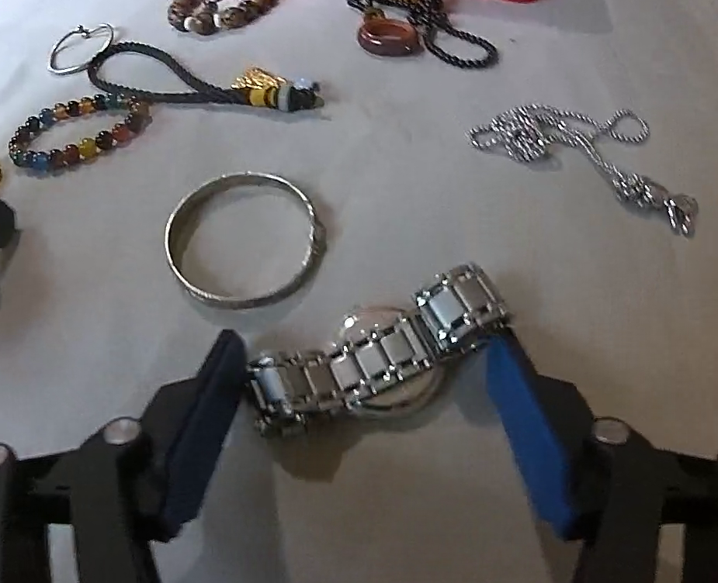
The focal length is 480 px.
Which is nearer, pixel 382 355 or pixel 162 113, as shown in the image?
pixel 382 355

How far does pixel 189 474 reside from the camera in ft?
0.257

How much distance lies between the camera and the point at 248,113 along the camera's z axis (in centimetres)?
17.8

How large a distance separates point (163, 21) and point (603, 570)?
0.304m

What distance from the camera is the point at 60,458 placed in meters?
0.074

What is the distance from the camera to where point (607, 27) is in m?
0.216

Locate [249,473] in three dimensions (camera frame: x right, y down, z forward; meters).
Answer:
(-0.027, 0.046, 0.110)

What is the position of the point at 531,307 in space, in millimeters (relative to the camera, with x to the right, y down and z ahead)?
(49, 5, 131)

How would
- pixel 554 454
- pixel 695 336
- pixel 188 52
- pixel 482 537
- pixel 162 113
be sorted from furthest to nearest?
pixel 188 52, pixel 162 113, pixel 695 336, pixel 482 537, pixel 554 454

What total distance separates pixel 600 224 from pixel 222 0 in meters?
0.246

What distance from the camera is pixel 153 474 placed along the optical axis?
0.071 metres

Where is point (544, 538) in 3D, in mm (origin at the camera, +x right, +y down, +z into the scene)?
(44, 62, 99)

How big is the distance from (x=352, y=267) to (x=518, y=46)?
0.496 ft

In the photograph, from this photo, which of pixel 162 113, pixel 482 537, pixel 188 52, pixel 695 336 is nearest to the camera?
pixel 482 537

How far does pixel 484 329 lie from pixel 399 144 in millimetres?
85

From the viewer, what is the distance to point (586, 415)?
0.270 feet

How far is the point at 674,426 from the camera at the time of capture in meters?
0.110

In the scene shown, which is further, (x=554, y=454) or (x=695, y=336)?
(x=695, y=336)

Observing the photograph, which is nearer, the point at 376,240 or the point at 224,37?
the point at 376,240

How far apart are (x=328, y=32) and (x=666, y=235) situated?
18.0cm

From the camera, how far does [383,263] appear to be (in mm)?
140

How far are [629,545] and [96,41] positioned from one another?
0.319 m

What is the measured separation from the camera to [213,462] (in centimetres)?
9.2
